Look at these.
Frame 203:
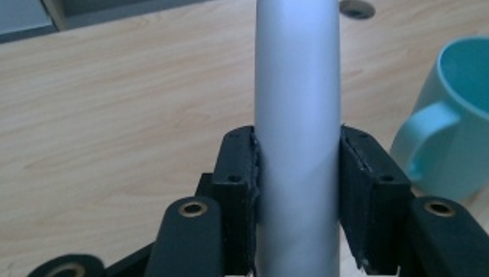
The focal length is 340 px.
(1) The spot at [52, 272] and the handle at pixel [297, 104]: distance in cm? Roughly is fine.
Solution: 6 centimetres.
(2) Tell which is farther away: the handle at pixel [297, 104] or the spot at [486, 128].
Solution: The spot at [486, 128].
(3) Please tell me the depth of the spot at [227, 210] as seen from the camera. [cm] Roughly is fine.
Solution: 7 centimetres.
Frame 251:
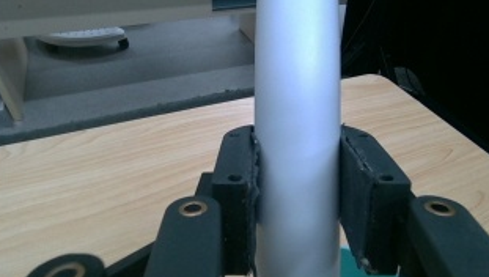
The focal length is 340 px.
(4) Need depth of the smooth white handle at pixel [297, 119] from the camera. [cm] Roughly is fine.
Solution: 8 centimetres.
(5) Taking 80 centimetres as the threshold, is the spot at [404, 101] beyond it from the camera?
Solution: No.
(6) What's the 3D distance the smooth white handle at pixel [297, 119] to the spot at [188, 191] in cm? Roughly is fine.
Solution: 26 centimetres.
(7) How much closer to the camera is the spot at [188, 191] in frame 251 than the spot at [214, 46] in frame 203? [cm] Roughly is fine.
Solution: 5 centimetres.
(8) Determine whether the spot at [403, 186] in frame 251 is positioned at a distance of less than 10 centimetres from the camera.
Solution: Yes.
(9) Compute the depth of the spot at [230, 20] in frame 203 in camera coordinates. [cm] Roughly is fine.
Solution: 41 centimetres.
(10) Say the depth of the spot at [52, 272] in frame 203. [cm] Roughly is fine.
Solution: 6 centimetres.
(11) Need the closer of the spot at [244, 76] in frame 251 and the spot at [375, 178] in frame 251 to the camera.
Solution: The spot at [375, 178] in frame 251.
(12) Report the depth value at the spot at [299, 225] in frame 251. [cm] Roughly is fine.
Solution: 9 centimetres.
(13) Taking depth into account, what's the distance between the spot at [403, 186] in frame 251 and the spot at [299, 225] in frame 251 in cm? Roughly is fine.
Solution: 3 centimetres.
